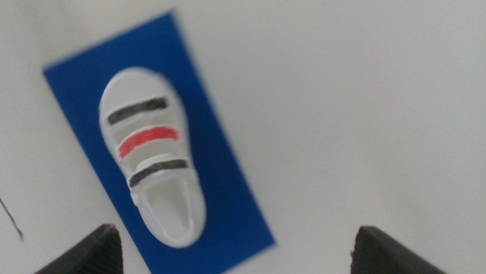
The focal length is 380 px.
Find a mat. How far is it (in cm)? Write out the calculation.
Pixel: (217, 189)
Endpoints: (104, 187), (222, 132)
Apparent size = √((222 − 104)² + (187 − 132)²) = 130 px
Real size ≈ 9.2 cm
Distance from the camera = focal length × real size / apparent size = 380 × 9.2 / 130 = 26.9 cm
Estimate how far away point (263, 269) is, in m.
0.291
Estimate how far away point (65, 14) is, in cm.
24.6
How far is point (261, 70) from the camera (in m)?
0.274
